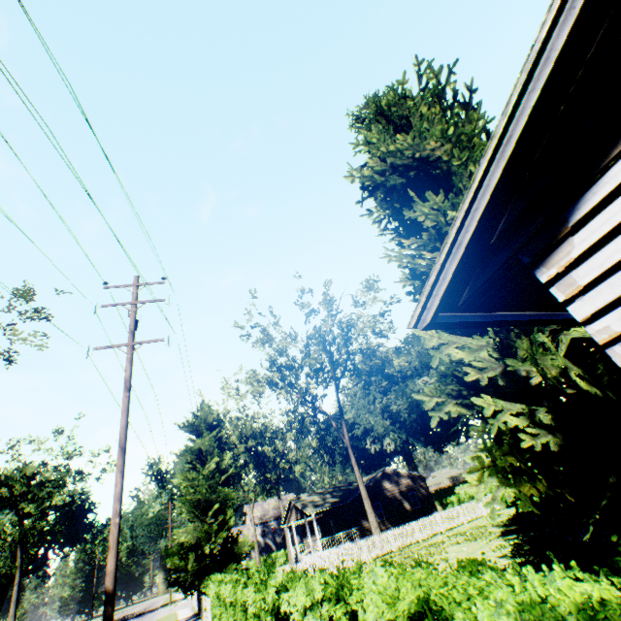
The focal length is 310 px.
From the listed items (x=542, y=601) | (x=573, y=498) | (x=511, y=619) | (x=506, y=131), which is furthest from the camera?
(x=573, y=498)

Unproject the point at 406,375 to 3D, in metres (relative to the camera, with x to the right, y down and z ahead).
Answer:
(15.58, 10.52, 50.62)

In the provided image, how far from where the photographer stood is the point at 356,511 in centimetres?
3347

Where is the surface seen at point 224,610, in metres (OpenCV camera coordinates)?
(-3.75, 13.12, 13.56)

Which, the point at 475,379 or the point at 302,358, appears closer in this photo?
the point at 475,379

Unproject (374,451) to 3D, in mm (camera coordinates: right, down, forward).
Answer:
(9403, 20887, 45938)

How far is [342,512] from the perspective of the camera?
119ft

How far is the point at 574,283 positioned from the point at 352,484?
42.1 metres

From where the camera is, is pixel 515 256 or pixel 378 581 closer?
pixel 515 256

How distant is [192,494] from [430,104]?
3162 cm

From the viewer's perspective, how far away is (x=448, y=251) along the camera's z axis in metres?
3.46

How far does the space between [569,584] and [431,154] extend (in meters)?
12.5

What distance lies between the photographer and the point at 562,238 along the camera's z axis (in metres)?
2.95

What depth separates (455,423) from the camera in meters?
45.2

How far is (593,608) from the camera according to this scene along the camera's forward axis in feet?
6.49

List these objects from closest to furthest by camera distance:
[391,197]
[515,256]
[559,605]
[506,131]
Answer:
[559,605] < [506,131] < [515,256] < [391,197]

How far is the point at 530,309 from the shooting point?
4633 mm

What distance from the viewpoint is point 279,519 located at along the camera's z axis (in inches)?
2527

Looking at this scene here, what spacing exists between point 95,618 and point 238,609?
98.2 m

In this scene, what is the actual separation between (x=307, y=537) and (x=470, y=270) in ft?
178

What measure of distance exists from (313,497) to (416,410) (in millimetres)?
18666

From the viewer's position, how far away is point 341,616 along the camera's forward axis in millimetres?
4492
